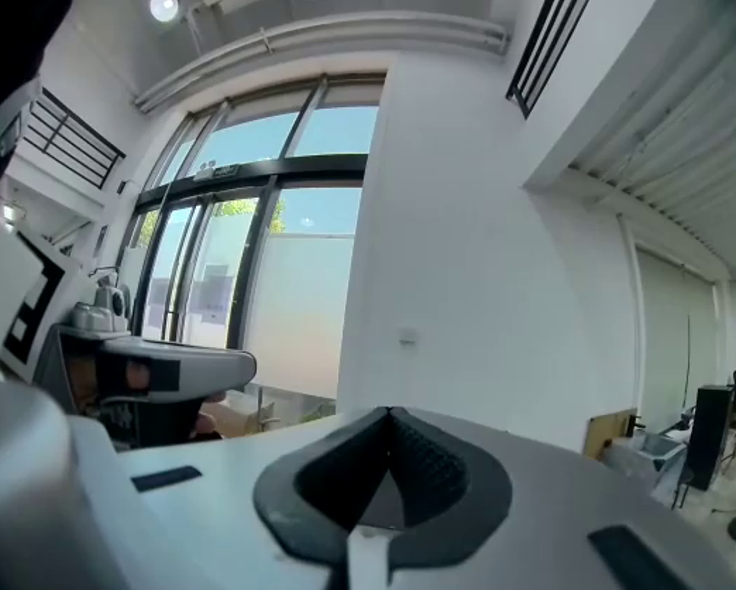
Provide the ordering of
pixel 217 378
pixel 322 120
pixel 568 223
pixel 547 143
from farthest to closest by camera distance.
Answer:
pixel 322 120, pixel 568 223, pixel 547 143, pixel 217 378

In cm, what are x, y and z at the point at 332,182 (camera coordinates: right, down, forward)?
(-32.3, -97.0, 173.7)

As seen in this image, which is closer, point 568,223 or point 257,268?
point 568,223

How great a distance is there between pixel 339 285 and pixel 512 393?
4.297ft

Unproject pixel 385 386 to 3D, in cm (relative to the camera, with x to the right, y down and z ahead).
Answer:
(8.8, 48.7, 107.2)

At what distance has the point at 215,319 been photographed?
1609 millimetres

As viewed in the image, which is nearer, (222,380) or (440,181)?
(222,380)

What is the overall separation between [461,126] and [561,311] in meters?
1.590

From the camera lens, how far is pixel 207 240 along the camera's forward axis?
1815mm

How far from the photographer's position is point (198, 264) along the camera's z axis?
1767 mm

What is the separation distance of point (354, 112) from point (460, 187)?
5.144 feet

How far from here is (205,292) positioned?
5.516ft

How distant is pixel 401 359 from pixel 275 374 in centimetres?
96.2

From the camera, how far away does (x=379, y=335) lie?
113.3 cm

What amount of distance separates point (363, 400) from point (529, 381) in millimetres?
961

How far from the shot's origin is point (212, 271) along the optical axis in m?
1.719

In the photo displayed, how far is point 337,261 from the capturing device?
1.570 metres

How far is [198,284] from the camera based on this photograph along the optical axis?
1.715 m

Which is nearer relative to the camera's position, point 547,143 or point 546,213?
point 547,143

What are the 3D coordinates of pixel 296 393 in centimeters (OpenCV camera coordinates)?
(-52.0, 69.3, 140.7)

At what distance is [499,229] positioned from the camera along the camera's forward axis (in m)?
1.168

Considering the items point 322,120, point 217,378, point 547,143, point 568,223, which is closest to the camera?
point 217,378

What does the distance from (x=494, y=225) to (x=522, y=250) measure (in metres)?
0.243
